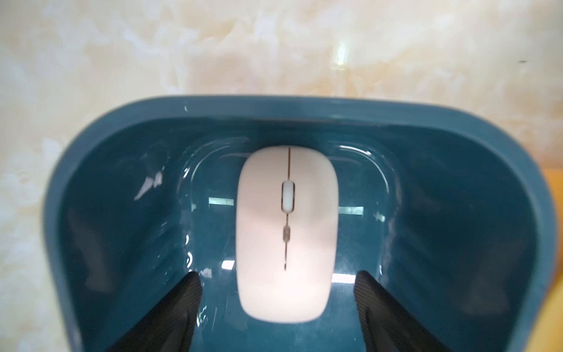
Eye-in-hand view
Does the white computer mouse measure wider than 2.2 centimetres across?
yes
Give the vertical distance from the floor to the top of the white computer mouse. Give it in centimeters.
Its top is 2.9 centimetres up.
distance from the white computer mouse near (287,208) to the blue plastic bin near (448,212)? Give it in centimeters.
My estimate is 7.2 centimetres.
